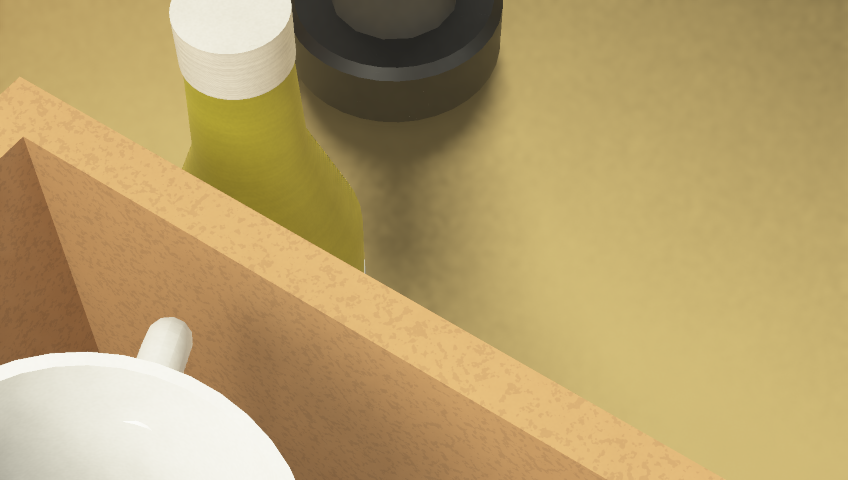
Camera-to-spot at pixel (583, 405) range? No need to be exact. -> ~12 inches
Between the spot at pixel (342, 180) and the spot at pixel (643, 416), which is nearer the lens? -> The spot at pixel (342, 180)
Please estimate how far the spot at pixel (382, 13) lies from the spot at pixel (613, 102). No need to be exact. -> ~4 inches
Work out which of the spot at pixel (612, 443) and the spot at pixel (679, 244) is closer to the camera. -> The spot at pixel (612, 443)
